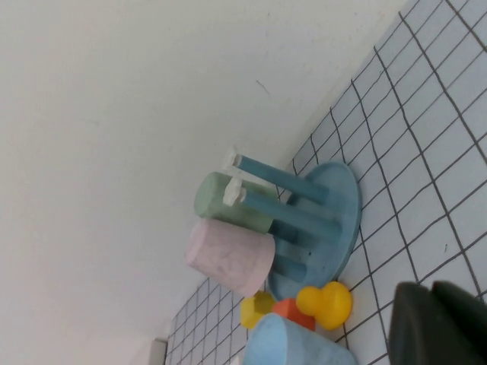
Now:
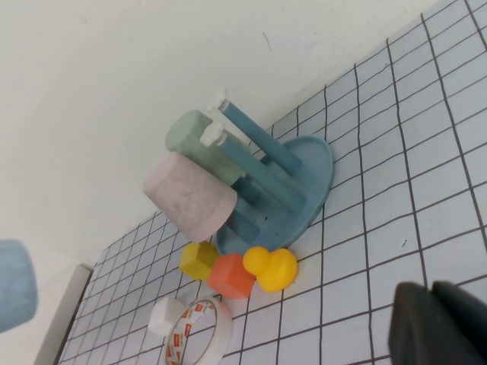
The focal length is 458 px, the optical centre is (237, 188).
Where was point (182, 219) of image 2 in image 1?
[227, 279]
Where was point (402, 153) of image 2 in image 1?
[419, 155]
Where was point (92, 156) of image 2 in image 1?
[136, 236]
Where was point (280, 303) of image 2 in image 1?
[344, 337]
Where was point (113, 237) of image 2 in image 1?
[179, 305]
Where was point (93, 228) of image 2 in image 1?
[157, 302]
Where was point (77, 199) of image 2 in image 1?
[135, 280]
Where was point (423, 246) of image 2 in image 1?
[464, 247]
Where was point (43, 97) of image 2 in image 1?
[79, 198]
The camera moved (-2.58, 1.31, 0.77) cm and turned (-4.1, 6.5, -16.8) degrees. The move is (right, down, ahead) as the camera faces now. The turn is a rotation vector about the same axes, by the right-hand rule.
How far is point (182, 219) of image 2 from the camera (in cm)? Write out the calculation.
In image 1: (227, 279)
Lens distortion: small
Without the rotation = (227, 279) rotated by (4.1, -6.5, 16.8) degrees = (155, 232)
Parallax in x = 155 - 182 = -27 px
Pixels from centre = 155 - 237 = -82 px
Depth = (focal length * move right - pixels from centre * move ahead) / parallax = (458 * (-2.58) - (-82) * 0.77) / (-27) = (-1181.64 - (-63.14)) / (-27) = -1118.5 / (-27) = 41.4 cm
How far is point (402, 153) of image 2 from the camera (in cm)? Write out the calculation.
In image 1: (419, 155)
Lens distortion: small
Without the rotation = (419, 155) rotated by (4.1, -6.5, 16.8) degrees = (369, 169)
Parallax in x = 369 - 402 = -33 px
Pixels from centre = 369 - 237 = 132 px
Depth = (focal length * move right - pixels from centre * move ahead) / parallax = (458 * (-2.58) - 132 * 0.77) / (-33) = (-1181.64 - 101.64) / (-33) = -1283.28 / (-33) = 38.9 cm
